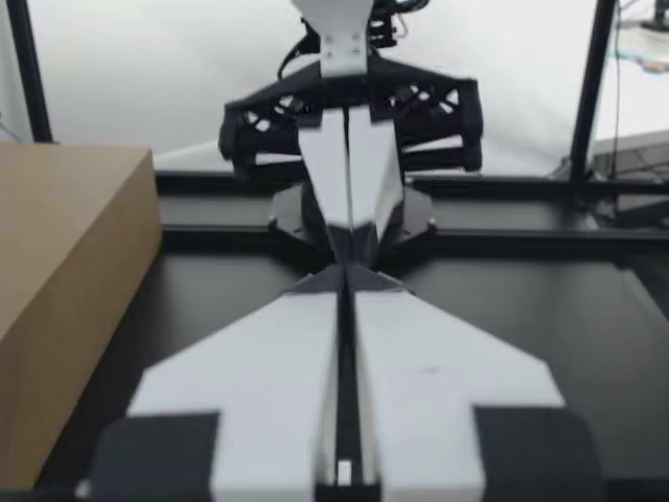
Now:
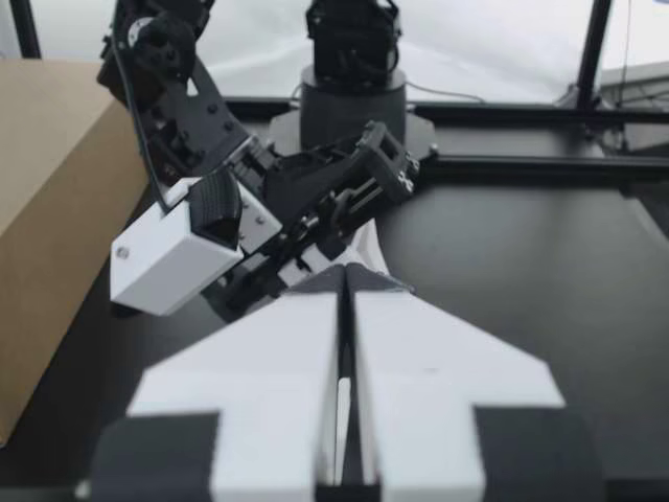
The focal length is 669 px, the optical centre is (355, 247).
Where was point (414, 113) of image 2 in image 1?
[412, 187]
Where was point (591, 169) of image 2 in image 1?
[585, 242]
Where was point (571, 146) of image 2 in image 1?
[565, 219]
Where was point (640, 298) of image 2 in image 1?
[636, 373]
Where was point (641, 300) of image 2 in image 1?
[637, 375]
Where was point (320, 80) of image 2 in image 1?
hidden
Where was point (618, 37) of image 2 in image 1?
[609, 109]
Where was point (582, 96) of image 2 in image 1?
[575, 170]
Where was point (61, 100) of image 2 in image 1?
[72, 185]
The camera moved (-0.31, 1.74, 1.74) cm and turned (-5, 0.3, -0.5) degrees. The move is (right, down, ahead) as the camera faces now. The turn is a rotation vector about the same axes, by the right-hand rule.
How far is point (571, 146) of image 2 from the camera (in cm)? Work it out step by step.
Same point in image 1: (565, 219)
Lens distortion: small
Corrected for the turn = (565, 219) rotated by (5, -0.3, 0.5) degrees = (563, 162)
Parallax in y = 162 - 146 = 16 px
Pixels from centre = 162 - 247 = -85 px
Depth = (focal length * move down - pixels from centre * move ahead) / parallax = (669 * 1.74 - (-85) * 1.74) / 16 = (1164.06 - (-147.9)) / 16 = 1311.96 / 16 = 82.0 cm
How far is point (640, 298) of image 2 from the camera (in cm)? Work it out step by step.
Same point in image 1: (636, 373)
Lens distortion: small
Corrected for the turn = (636, 373) rotated by (5, -0.3, 0.5) degrees = (628, 316)
Parallax in y = 316 - 298 = 18 px
Pixels from centre = 316 - 247 = 69 px
Depth = (focal length * move down - pixels from centre * move ahead) / parallax = (669 * 1.74 - 69 * 1.74) / 18 = (1164.06 - 120.06) / 18 = 1044 / 18 = 58.0 cm
